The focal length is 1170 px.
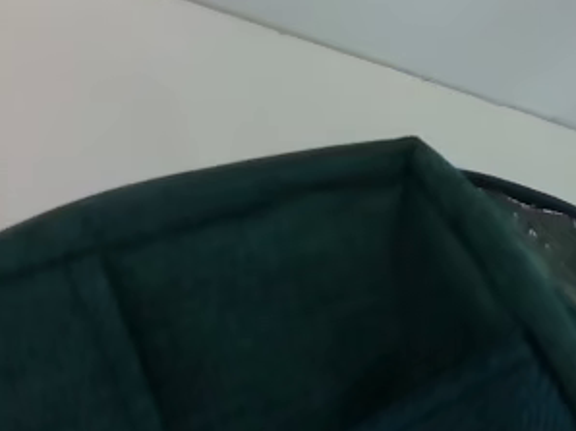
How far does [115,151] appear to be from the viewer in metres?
0.463

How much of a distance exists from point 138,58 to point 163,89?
1.6cm

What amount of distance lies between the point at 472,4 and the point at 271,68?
0.398ft

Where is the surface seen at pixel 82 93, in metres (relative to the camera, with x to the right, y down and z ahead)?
(-0.079, -0.047, 0.462)

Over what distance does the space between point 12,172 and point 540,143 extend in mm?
456

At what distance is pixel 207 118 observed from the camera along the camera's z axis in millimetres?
517

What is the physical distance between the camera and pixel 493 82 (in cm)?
72.5

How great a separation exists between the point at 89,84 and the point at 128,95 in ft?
0.068

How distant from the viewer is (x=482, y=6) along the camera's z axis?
2.044ft

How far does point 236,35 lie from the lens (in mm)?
562

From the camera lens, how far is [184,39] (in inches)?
20.82

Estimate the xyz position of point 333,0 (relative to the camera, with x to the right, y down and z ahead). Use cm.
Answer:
(2.2, -10.6, 57.7)

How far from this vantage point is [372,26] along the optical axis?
61.1 cm

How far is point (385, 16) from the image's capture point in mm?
606

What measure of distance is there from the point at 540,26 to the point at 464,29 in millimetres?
50

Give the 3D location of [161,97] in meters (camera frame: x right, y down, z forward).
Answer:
(-0.053, -0.050, 0.498)

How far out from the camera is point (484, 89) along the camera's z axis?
73.0 centimetres
